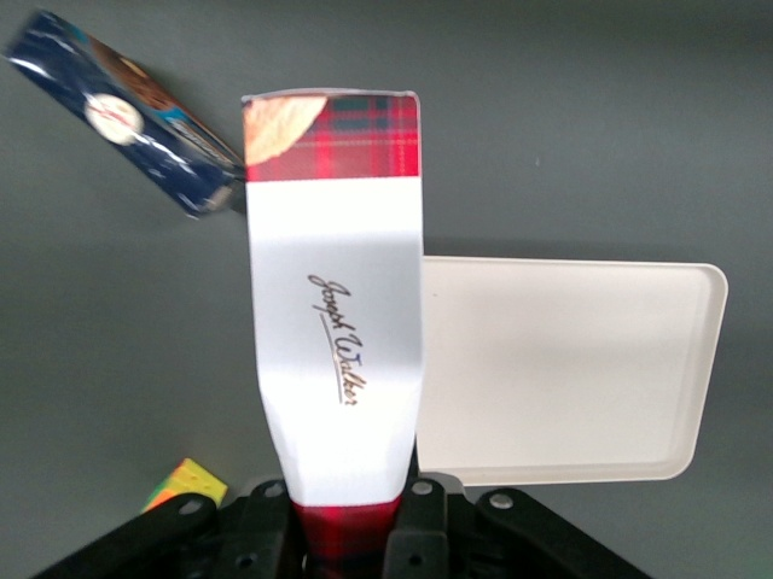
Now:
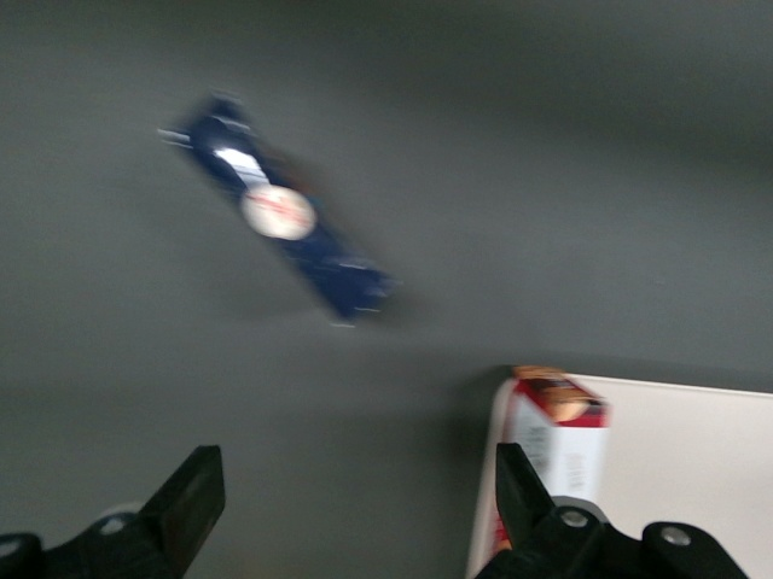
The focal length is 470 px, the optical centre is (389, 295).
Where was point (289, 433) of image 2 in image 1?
[229, 328]
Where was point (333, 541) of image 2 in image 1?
hidden
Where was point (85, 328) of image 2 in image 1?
[38, 251]
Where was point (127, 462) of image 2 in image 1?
[96, 361]
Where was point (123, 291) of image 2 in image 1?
[65, 215]
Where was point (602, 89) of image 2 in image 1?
out of view
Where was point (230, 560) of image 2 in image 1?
[195, 435]
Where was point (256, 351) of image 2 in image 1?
[190, 260]
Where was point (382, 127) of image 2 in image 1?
[273, 42]
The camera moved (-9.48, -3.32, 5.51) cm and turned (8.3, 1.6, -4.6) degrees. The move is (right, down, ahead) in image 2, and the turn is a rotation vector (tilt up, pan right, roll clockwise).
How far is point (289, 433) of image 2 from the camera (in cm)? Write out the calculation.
Match in image 1: (229, 328)
Lens distortion: small
Corrected for the turn = (229, 328) rotated by (-8.3, -1.6, 4.6) degrees = (206, 384)
Disparity in x = 206 - 289 = -83 px
Pixels from centre = 206 - 389 = -183 px
Depth = (focal length * move right - pixels from centre * move ahead) / disparity = (470 * (-9.48) - (-183) * 5.51) / (-83) = (-4455.6 - (-1008.33)) / (-83) = -3447.27 / (-83) = 41.5 cm
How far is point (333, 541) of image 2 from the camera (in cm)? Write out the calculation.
Match in image 1: hidden, so can't triangulate
Depth by eye ≈ 43.5 cm
